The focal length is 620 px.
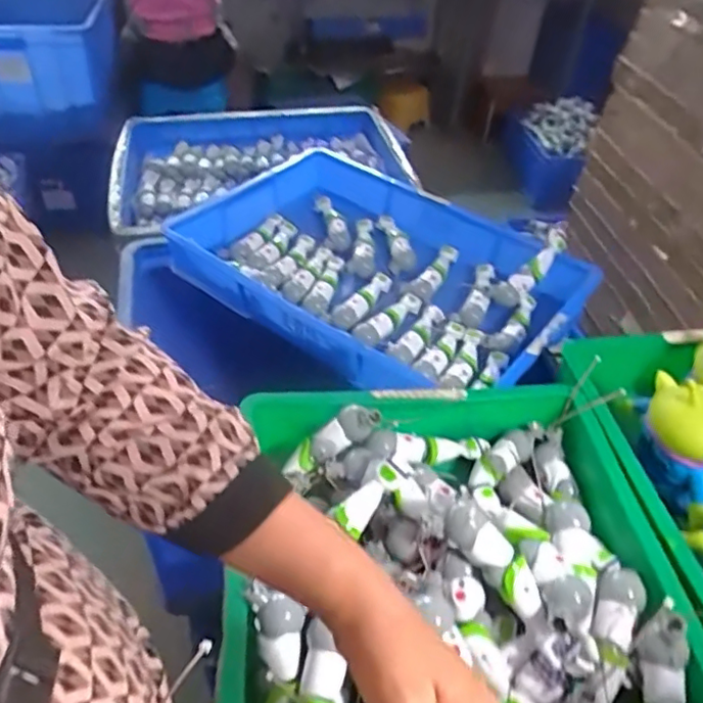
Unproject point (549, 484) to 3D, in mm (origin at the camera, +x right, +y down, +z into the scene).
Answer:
(206, 139, 645)

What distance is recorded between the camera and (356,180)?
1.120 meters

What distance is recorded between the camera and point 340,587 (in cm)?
32.1

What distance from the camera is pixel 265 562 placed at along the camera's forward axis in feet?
1.121

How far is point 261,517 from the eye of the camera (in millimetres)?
344

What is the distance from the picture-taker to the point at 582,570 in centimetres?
50.4

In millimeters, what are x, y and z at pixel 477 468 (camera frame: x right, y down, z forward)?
(134, 124, 658)

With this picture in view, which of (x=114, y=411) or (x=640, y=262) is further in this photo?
(x=640, y=262)

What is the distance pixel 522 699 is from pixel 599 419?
0.305 m

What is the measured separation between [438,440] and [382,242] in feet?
1.541

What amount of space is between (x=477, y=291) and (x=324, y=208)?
33.6 centimetres

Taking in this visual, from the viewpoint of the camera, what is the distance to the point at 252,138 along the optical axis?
1.527m

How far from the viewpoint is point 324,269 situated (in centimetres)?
95.2

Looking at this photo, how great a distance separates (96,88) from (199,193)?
1.208 meters

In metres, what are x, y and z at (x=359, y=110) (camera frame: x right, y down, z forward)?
(0.019, -0.607, 1.565)

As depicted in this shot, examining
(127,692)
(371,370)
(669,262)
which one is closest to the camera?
(127,692)

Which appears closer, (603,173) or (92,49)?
(603,173)

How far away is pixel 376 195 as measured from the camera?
110.2 cm

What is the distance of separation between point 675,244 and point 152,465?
47.53 inches

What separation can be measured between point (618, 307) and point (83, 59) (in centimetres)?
191.3

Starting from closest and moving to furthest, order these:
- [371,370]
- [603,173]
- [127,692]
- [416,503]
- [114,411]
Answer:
[127,692] < [114,411] < [416,503] < [371,370] < [603,173]

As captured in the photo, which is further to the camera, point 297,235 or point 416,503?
point 297,235

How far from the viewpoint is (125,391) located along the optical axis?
33.4cm
